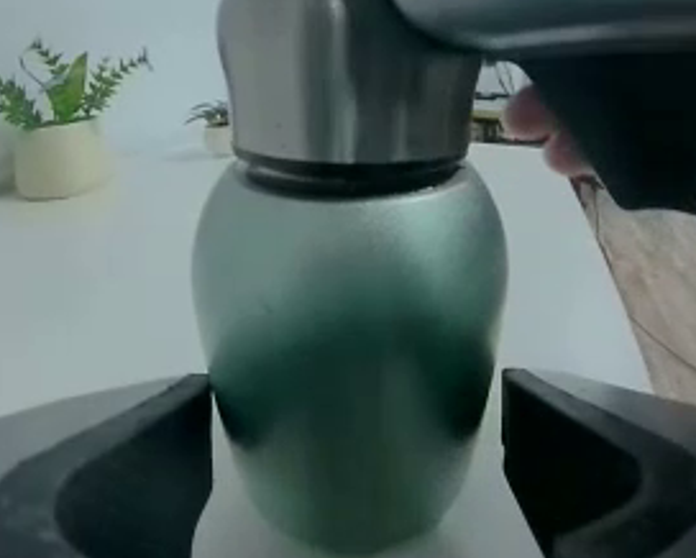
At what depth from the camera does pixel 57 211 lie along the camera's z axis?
0.329 m

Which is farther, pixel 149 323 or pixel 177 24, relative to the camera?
pixel 177 24

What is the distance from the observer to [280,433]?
0.248ft

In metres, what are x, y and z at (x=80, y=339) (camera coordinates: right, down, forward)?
(-0.137, 0.036, 0.182)

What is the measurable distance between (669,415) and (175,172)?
49.5cm

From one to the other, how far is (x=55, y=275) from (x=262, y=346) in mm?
247

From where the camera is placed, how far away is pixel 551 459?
7.2cm

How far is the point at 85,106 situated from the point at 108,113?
3.93 inches

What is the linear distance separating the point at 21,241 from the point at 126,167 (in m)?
0.234

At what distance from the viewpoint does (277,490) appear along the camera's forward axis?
86mm

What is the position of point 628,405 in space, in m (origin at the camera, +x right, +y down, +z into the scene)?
(0.051, 0.026, 0.064)

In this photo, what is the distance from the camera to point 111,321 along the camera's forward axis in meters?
0.197

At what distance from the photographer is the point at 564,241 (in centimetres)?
27.1

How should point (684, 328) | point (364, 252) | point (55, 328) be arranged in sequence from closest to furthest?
point (364, 252), point (55, 328), point (684, 328)

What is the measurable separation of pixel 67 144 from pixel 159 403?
16.23 inches

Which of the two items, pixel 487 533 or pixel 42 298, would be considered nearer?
pixel 487 533

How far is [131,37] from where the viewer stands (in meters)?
0.469

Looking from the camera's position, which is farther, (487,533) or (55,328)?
(55,328)

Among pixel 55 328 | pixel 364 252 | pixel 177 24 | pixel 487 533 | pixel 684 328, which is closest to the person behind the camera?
pixel 364 252

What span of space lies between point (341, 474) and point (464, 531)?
6.1 centimetres

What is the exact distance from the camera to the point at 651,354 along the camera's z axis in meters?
1.311

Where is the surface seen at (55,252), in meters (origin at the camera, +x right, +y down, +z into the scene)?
(-0.224, -0.011, 0.258)

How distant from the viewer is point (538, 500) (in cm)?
7.6
